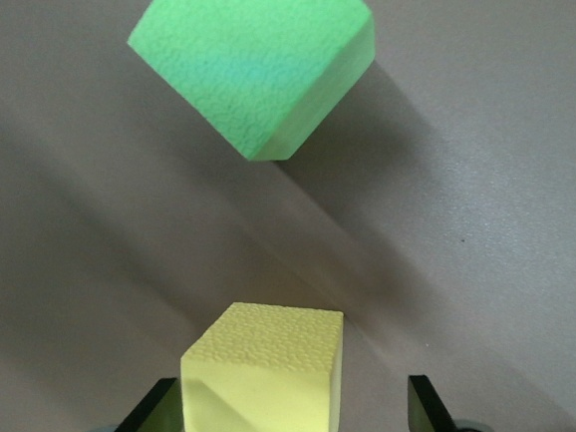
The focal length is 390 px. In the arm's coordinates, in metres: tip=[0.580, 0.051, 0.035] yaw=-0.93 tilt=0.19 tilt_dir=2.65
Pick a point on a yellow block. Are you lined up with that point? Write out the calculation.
Yellow block: pixel (264, 394)
Where the gripper would land: (296, 381)
Gap right in the image: about -0.007 m
Gap up in the image: about 0.007 m (measured parallel to the ground, though from here the point appears below the landing spot)
Image right, in the arm's axes = (cos(yaw), sin(yaw)) = (cos(-0.93), sin(-0.93)) = (0.598, -0.802)
Image up, in the arm's axes = (-sin(yaw), cos(yaw)) = (0.802, 0.598)
Move = gap right * image right + gap up * image up = -0.007 * (0.598, -0.802) + 0.007 * (0.802, 0.598) = (0.001, 0.010) m
Target = tip + move = (0.580, 0.051) + (0.001, 0.010) = (0.581, 0.061) m
Length of the move = sqrt(0.001^2 + 0.010^2) = 0.010 m
Lined up (within 0.02 m)? 0.010 < 0.02, so yes
